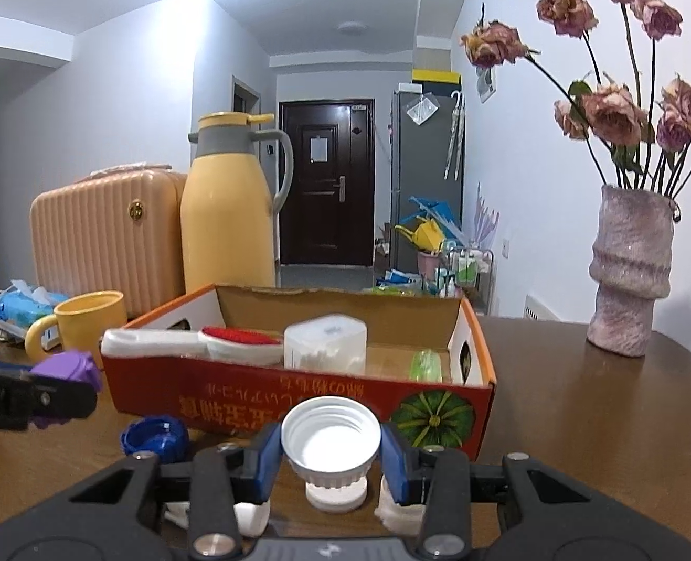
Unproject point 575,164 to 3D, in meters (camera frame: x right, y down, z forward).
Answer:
(0.727, -0.396, 1.053)

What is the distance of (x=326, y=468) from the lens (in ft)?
0.404

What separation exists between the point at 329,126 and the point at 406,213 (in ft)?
7.120

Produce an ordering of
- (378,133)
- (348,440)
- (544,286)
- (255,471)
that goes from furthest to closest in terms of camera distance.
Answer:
(378,133) > (544,286) > (348,440) > (255,471)

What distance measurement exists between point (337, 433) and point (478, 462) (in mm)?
178

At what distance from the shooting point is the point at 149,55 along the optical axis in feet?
8.061

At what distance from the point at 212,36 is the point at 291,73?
73.07 inches

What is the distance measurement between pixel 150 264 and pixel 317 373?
39.5 cm

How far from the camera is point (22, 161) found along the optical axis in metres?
2.712

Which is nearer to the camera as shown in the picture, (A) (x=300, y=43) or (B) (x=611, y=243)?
(B) (x=611, y=243)

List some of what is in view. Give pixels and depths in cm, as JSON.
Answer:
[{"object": "blue cap", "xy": [155, 437], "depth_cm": 26.5}, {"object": "white cap", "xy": [330, 440], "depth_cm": 13.8}]

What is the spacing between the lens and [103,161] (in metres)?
2.663

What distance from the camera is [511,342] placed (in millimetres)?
511

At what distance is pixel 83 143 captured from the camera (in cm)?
264.2

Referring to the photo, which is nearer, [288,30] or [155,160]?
[155,160]

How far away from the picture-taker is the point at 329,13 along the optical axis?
3091 millimetres

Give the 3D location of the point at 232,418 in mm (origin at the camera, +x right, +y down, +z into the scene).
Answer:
(-88, 105, 281)

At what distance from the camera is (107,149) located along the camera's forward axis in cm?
263.8
